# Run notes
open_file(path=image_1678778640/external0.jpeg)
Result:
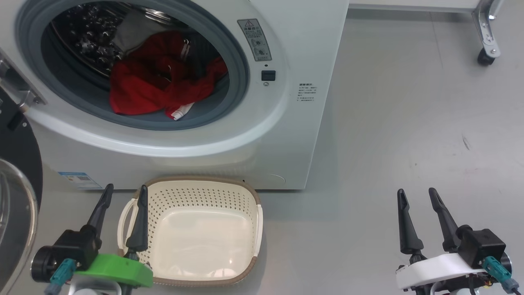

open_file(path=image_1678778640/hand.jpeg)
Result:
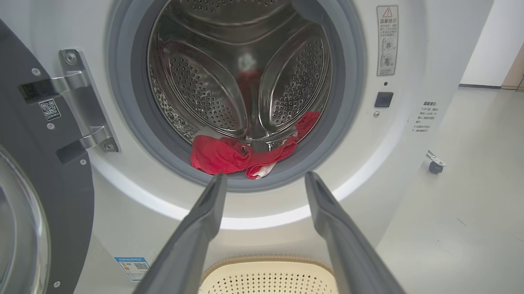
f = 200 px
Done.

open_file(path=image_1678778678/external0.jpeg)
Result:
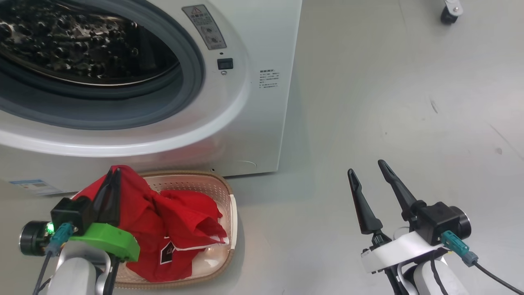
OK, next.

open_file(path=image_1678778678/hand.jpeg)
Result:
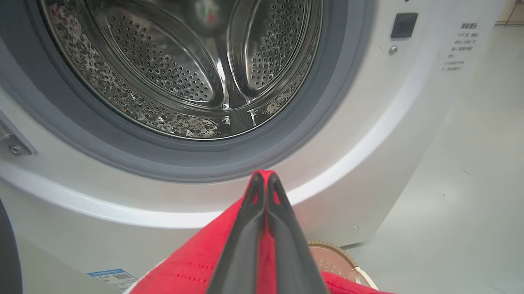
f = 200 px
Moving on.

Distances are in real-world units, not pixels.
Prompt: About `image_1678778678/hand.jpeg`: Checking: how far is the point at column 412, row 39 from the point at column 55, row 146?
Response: 39.2 cm

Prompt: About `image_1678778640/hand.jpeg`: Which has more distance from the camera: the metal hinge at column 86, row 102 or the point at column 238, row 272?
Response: The point at column 238, row 272

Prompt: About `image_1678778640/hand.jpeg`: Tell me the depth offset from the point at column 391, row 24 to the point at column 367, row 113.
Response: 6.4 cm

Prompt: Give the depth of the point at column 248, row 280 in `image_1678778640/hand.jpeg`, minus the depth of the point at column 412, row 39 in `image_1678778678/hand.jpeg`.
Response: 26.5 cm

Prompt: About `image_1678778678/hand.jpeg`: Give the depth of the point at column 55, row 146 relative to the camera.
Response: 20.9 cm

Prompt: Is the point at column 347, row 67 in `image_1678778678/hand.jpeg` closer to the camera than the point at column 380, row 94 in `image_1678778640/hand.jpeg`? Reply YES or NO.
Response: YES

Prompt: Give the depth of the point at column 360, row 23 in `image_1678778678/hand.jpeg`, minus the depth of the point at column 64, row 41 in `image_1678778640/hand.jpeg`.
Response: -4.2 cm

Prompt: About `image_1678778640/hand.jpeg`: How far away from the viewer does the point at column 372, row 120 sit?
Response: 30.2 cm

